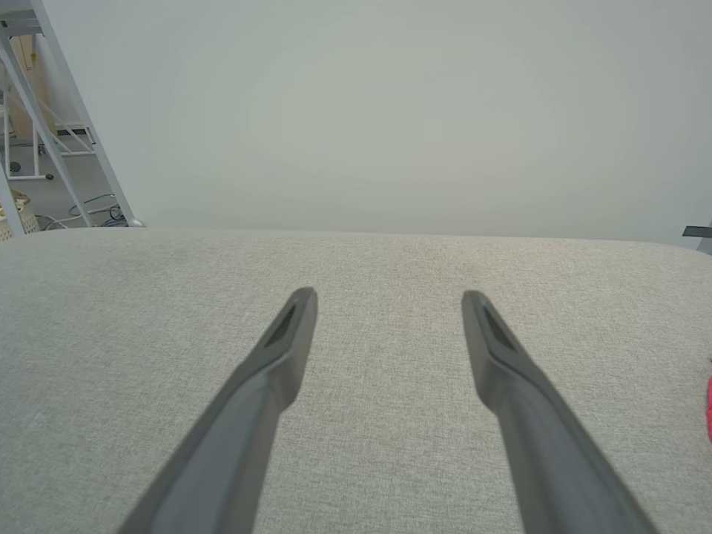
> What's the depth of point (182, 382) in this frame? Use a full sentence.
In this image, the depth of point (182, 382) is roughly 29.3 cm.
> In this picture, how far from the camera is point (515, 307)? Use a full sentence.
From where the picture was taken, point (515, 307) is about 33.4 cm away.
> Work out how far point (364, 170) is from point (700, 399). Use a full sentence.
Between point (364, 170) and point (700, 399), the distance is 55.8 cm.
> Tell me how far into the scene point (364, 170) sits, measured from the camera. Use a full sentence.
The camera sees point (364, 170) at a depth of 66.8 cm.
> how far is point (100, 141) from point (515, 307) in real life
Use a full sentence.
The segment joining point (515, 307) and point (100, 141) has a length of 86.9 cm.
